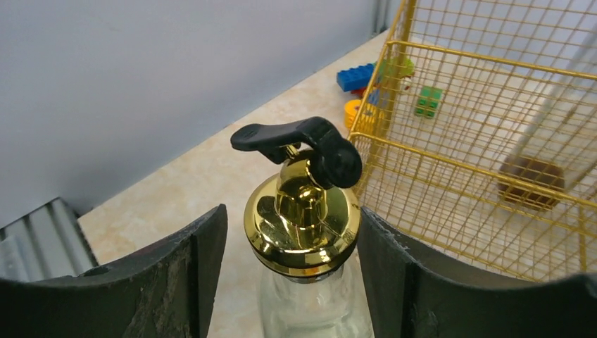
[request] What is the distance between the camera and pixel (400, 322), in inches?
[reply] The range from the camera to pixel (400, 322) is 3.3 in.
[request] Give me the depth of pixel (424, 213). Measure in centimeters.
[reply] The distance between the lens and pixel (424, 213) is 37.9 cm.
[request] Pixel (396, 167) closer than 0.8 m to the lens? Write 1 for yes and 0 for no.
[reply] 1
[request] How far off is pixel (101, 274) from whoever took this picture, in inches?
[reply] From where the picture was taken, pixel (101, 274) is about 2.7 in away.
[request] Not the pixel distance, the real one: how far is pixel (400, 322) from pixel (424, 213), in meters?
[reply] Pixel (424, 213) lies at a distance from pixel (400, 322) of about 0.323 m.
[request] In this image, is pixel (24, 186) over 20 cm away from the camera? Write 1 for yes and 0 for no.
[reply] 1
